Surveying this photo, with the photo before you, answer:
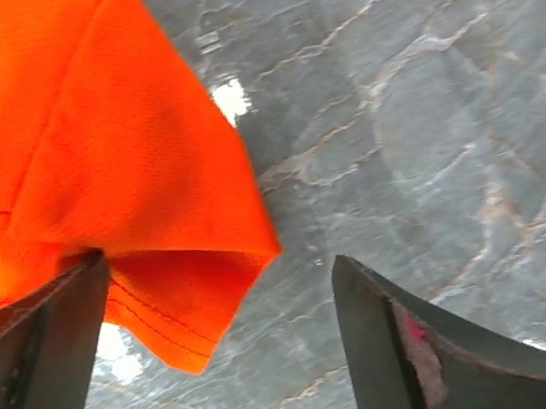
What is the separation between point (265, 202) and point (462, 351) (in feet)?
0.28

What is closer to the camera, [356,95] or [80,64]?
[80,64]

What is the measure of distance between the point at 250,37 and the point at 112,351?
11.0cm

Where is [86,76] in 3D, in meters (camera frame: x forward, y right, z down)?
(0.128, -0.051, -0.035)

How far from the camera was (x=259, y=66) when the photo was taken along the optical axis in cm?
14.6

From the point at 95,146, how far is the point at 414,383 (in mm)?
98

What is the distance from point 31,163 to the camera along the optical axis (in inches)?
5.08

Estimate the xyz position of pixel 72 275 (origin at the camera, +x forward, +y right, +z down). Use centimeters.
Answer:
(12.1, -5.1, 1.8)

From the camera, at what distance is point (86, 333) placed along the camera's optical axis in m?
0.12

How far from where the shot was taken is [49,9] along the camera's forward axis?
123mm

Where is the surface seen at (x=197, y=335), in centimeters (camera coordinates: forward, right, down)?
(15.0, -2.4, 4.1)

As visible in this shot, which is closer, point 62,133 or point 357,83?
point 62,133

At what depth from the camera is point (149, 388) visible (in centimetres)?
16.4

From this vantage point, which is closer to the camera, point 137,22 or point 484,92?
point 137,22

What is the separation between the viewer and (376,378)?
0.11m

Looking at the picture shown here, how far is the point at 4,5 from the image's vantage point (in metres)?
0.12

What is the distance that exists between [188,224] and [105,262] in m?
0.03

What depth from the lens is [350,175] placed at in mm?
161

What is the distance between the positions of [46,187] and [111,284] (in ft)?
0.12

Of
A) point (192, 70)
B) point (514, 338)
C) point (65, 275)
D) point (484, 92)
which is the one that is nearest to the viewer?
point (65, 275)

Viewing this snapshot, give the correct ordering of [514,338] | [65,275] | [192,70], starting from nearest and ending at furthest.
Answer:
[65,275]
[192,70]
[514,338]

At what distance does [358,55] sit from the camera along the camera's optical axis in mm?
152

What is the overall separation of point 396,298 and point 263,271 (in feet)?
0.20
